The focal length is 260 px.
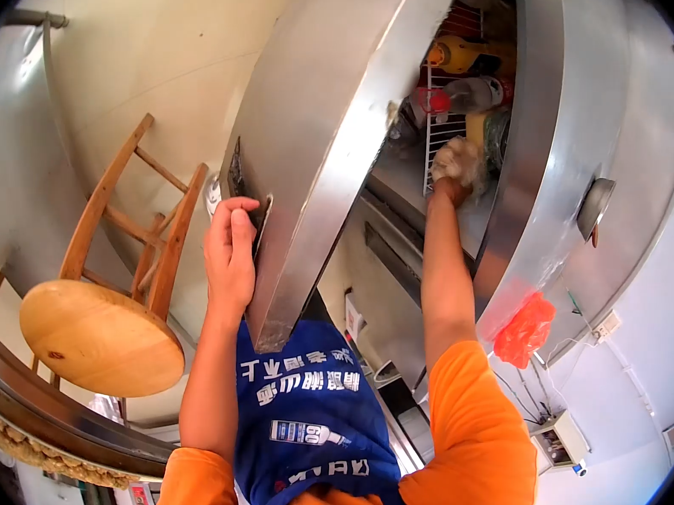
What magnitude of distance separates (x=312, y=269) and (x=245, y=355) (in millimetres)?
357

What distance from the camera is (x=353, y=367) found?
58.4 centimetres

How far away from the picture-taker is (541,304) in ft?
2.179

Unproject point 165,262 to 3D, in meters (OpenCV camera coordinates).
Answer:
(-0.298, 0.018, 0.385)

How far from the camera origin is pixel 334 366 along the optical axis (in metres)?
0.551

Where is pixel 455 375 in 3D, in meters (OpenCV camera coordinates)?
(0.149, 0.155, 0.278)

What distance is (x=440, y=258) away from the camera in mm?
422

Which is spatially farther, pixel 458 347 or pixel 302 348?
pixel 302 348

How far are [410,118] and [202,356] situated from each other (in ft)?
2.412

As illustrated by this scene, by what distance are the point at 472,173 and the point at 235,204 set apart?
0.539 metres

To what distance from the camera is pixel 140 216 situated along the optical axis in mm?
716

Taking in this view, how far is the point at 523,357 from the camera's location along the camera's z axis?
0.674 m

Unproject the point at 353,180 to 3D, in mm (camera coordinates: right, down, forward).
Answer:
(14, -59, 210)

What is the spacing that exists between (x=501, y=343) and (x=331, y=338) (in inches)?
22.87

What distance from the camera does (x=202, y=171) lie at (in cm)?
71.2

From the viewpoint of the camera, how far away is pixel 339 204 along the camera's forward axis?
0.219 meters

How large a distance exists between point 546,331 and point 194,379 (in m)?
0.997

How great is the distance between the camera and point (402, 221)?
2.205ft

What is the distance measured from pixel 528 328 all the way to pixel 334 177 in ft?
2.838
